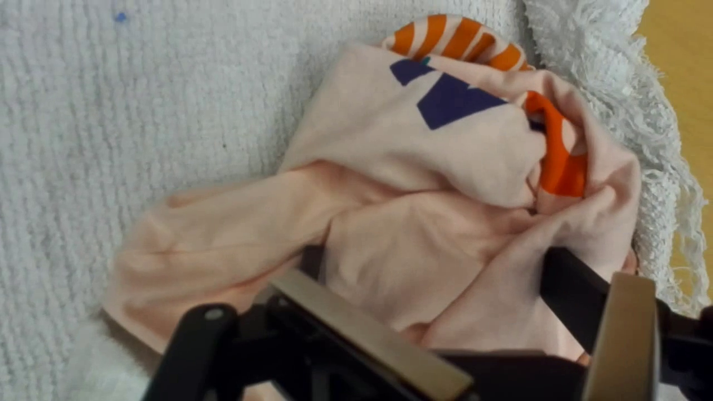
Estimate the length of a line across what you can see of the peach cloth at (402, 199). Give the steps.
True size ≈ 17.8 cm
Opposite edges: (174, 195), (637, 205)
Size in pixels = √((637 − 174)² + (205 − 195)²) = 463 px
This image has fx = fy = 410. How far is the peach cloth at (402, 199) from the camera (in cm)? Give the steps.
Depth = focal length × true size ÷ size in pixels = 410 × 17.8 ÷ 463 = 15.8 cm
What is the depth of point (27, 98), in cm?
14.7
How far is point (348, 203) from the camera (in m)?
0.16
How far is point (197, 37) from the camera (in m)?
0.16
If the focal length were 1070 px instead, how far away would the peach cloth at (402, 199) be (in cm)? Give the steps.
Depth = focal length × true size ÷ size in pixels = 1070 × 17.8 ÷ 463 = 41.1 cm
